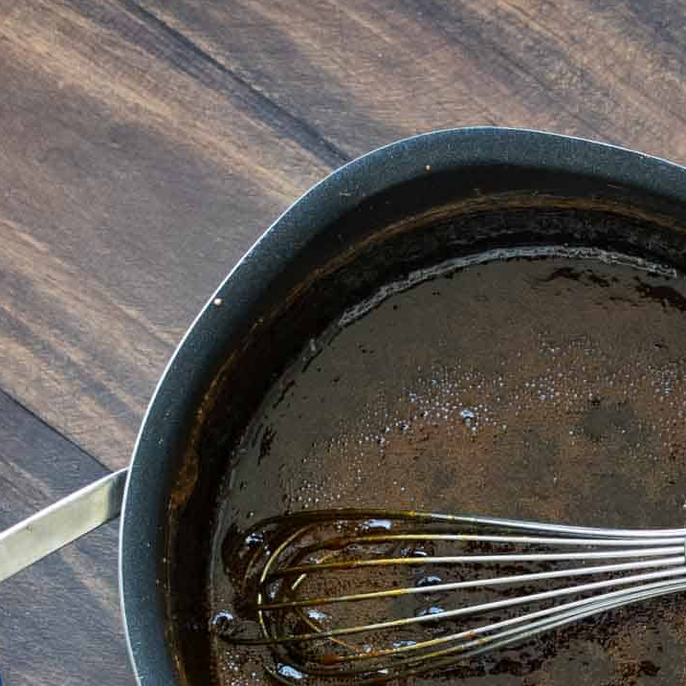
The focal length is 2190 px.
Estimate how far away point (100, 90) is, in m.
0.605
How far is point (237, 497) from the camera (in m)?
0.599
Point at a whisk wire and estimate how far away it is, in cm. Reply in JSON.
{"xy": [458, 627], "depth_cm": 58.6}
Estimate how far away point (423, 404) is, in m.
0.589
